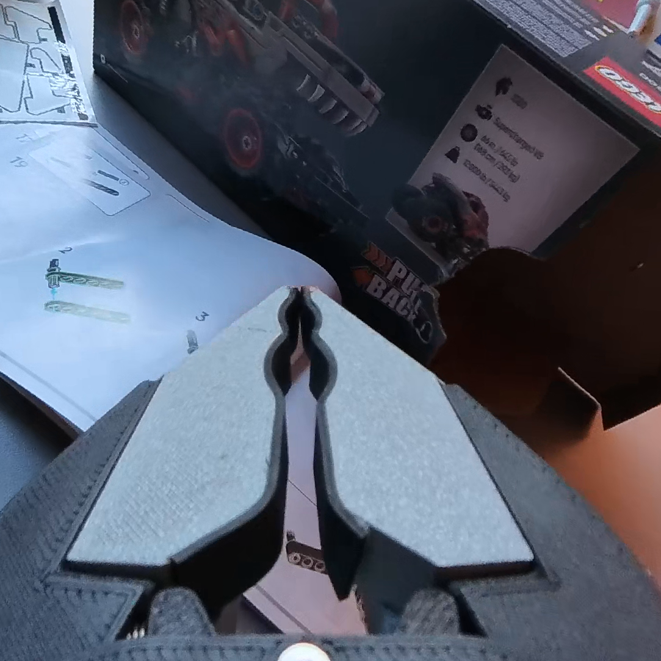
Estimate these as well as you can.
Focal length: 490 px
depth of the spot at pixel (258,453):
8 cm
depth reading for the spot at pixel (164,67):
25 cm
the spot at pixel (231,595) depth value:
7 cm
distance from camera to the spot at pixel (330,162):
22 cm
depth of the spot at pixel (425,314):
22 cm
